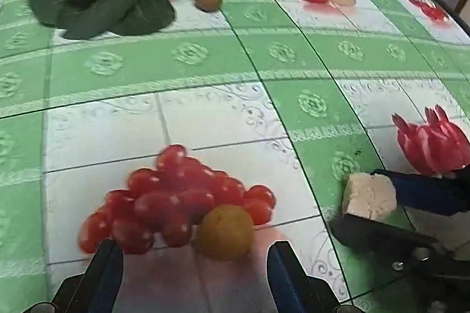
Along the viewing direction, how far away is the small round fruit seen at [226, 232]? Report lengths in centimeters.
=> 13.5
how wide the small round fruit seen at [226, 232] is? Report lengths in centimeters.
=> 2.3
